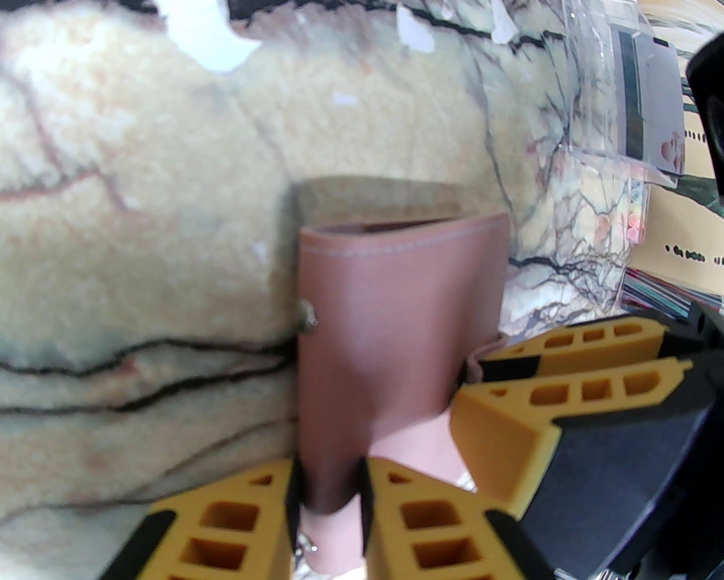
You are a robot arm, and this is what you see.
the surface at (171,367) camera range: 6.4 cm
the surface at (412,330) depth: 8.7 cm
distance from camera to the surface at (602,342): 9.5 cm
which farther the surface at (530,82) or the surface at (370,15): The surface at (530,82)
farther of the surface at (553,467) and the surface at (294,443): The surface at (294,443)
